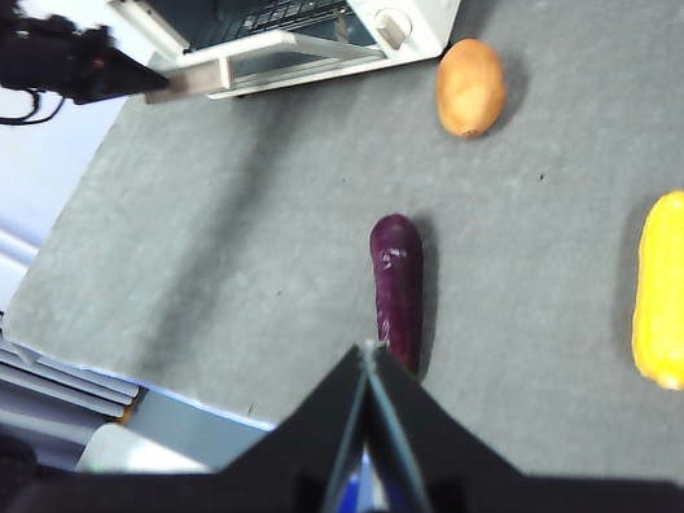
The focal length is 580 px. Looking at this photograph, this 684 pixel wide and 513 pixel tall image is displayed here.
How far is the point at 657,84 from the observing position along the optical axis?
451 millimetres

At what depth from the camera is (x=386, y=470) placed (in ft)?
0.333

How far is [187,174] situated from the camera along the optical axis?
786mm

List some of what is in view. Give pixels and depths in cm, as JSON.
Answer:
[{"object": "potato", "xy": [470, 87], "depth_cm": 49.4}]

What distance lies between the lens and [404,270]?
46.9cm

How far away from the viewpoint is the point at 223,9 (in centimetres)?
77.3

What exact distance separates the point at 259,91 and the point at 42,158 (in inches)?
37.06

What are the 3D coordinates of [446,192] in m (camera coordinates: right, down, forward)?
(0.095, -0.058, 0.525)

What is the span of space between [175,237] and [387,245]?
35.2cm

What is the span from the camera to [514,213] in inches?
18.66

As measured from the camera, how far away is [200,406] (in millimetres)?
586

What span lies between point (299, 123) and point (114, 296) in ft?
1.037

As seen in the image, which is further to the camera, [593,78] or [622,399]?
[593,78]

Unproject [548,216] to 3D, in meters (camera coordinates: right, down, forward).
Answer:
(0.163, -0.031, 0.454)

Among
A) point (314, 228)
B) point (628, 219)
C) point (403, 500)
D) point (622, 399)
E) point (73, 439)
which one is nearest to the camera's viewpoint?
point (403, 500)

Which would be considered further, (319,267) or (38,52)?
(319,267)

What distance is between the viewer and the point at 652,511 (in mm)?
53

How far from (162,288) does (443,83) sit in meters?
0.401
